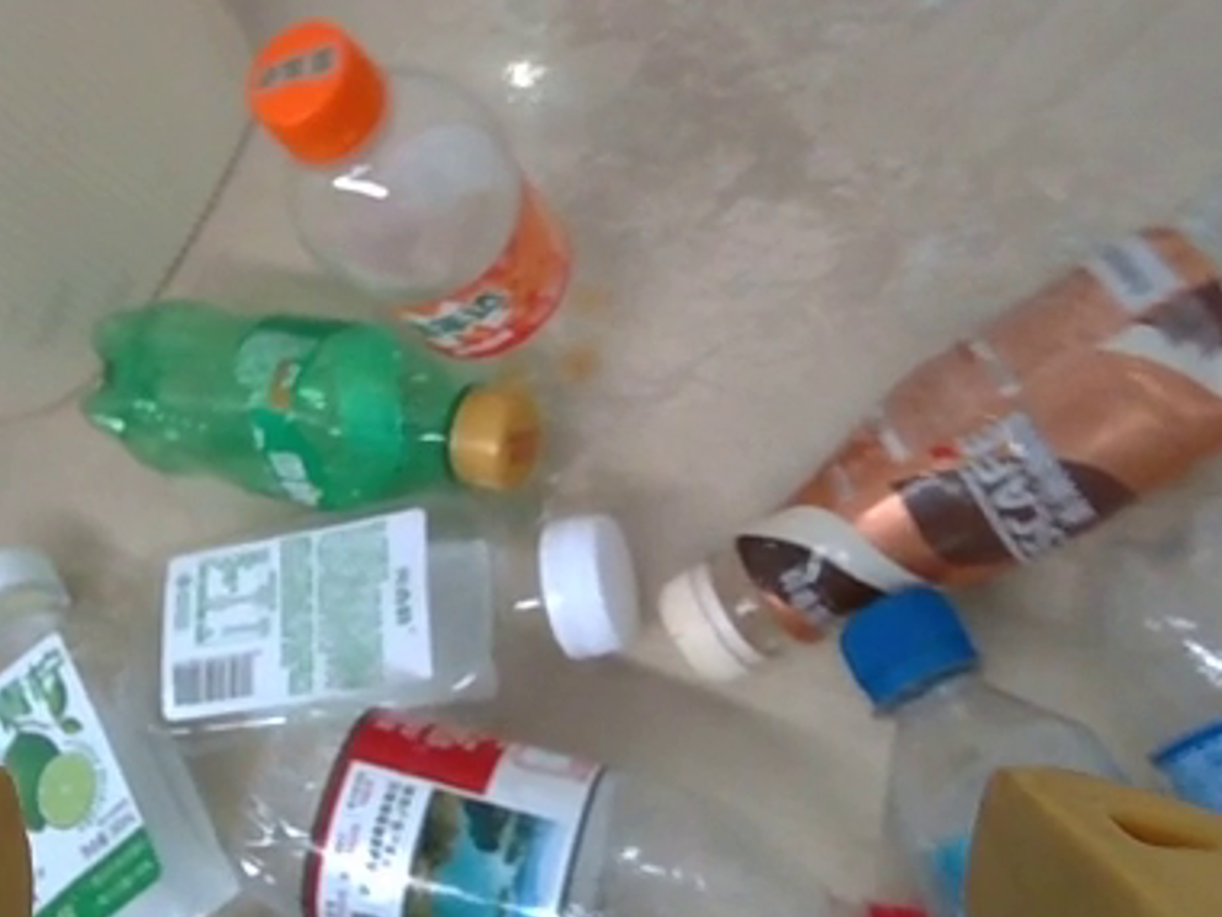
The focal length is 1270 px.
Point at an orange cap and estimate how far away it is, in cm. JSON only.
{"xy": [319, 94], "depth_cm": 29.6}
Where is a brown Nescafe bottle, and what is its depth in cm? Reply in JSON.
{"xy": [1127, 374], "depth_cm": 29.6}
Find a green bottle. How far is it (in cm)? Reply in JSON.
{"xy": [313, 410], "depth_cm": 38.9}
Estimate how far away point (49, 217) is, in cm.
43.3
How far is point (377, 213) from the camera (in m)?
0.328
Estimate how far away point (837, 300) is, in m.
0.397
